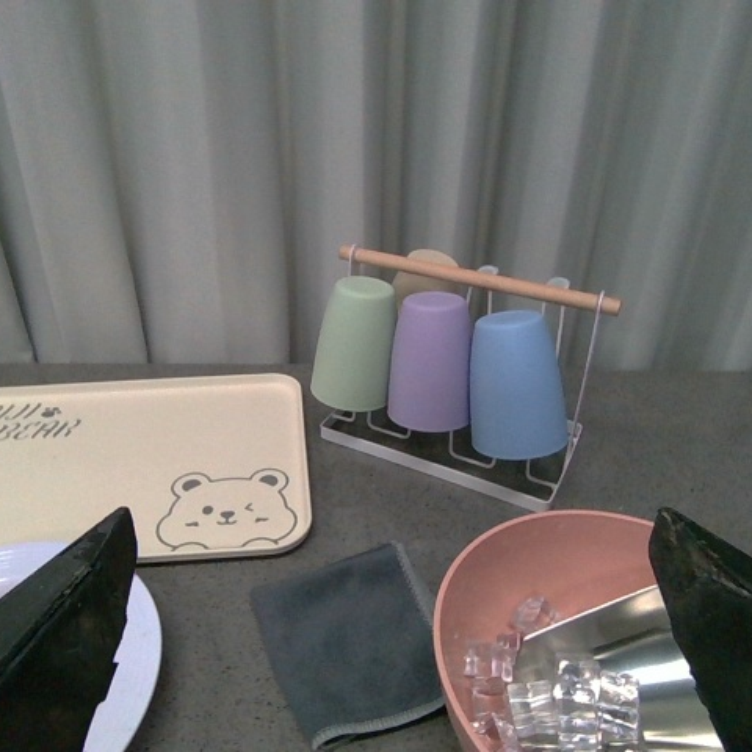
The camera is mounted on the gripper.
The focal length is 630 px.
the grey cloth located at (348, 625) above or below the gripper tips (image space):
below
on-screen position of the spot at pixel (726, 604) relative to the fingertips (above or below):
below
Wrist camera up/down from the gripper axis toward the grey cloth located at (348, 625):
down
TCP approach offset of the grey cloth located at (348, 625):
21.3 cm
